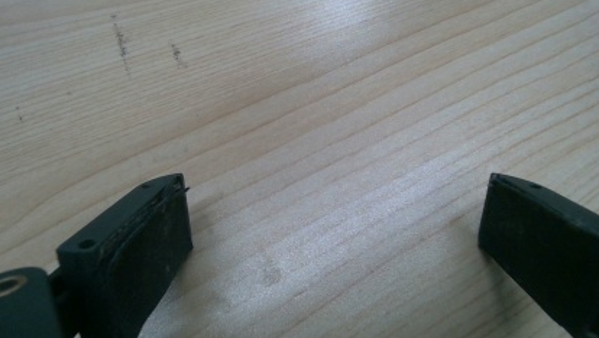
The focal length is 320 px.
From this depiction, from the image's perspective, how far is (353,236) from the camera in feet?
0.32

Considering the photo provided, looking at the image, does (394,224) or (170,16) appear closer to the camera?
(394,224)

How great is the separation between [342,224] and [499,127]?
7.1 cm

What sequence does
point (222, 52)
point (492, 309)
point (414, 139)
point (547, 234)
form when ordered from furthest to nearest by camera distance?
point (222, 52), point (414, 139), point (492, 309), point (547, 234)

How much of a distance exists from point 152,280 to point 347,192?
0.06 m

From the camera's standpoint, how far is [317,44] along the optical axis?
0.447 ft

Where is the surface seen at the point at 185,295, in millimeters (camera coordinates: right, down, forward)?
(-33, 37, 91)

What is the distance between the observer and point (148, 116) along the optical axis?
12.0 cm

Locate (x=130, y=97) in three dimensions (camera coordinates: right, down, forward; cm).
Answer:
(-6.7, -2.9, 12.5)

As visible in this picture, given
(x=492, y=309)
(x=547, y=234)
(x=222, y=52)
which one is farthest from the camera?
(x=222, y=52)

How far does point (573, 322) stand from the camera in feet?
0.20

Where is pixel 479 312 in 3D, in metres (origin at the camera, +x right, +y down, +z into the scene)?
(0.051, 0.041, 0.088)

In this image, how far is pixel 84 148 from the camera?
11.5 cm

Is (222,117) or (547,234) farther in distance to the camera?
(222,117)

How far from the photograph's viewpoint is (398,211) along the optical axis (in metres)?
0.10

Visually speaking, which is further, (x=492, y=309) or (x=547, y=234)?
(x=492, y=309)

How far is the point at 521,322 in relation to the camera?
86mm

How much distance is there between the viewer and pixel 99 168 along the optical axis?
111 mm

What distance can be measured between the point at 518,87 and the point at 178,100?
0.443 ft

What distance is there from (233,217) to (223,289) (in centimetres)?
2.2

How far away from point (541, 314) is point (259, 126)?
0.10 meters

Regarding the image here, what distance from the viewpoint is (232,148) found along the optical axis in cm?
11.3

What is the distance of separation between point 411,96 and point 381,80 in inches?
0.54
